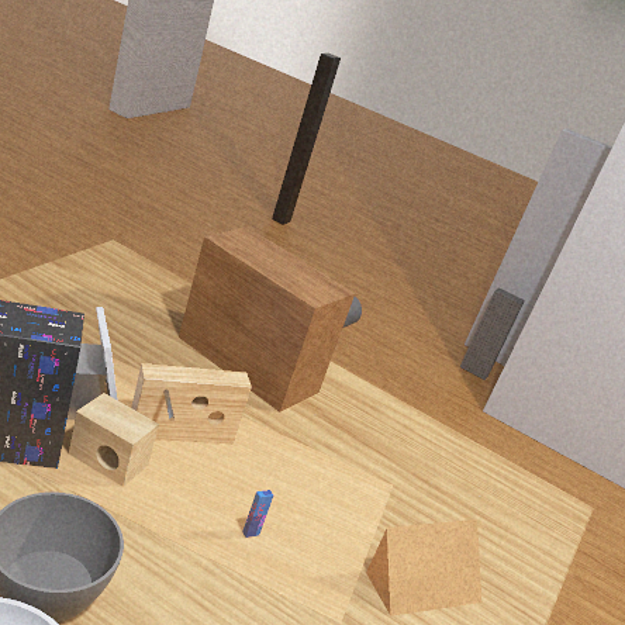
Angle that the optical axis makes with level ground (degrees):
27 degrees
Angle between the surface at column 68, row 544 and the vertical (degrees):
24 degrees
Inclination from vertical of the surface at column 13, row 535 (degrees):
18 degrees
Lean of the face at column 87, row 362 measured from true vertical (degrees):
90 degrees
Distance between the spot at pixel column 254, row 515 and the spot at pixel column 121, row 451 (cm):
13.5 cm
